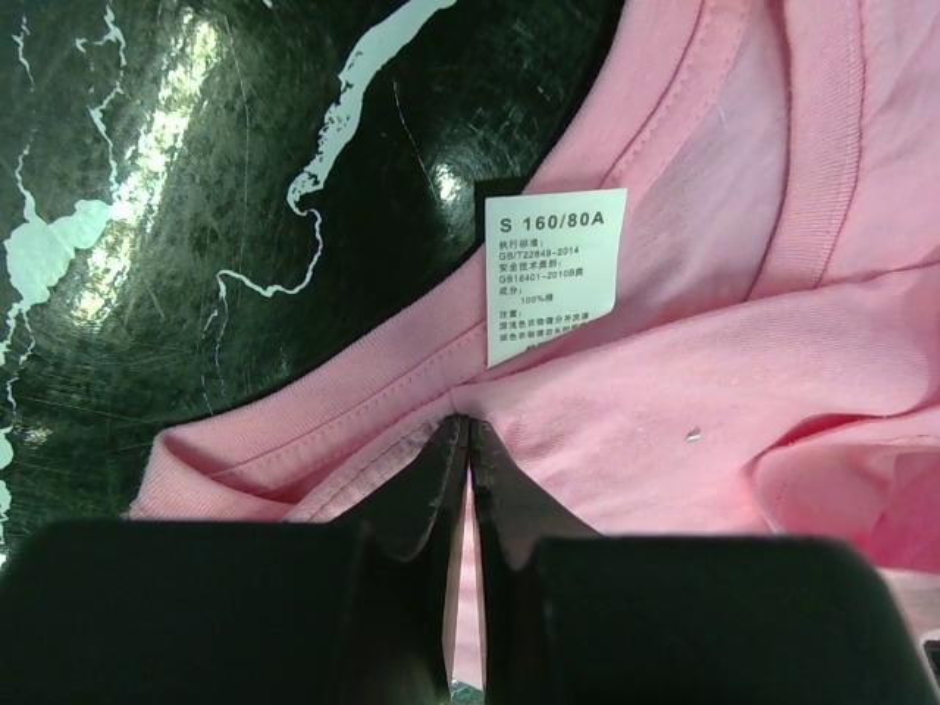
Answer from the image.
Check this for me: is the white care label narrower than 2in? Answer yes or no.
yes
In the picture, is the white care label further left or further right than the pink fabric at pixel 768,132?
left
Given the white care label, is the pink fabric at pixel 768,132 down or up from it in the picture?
up
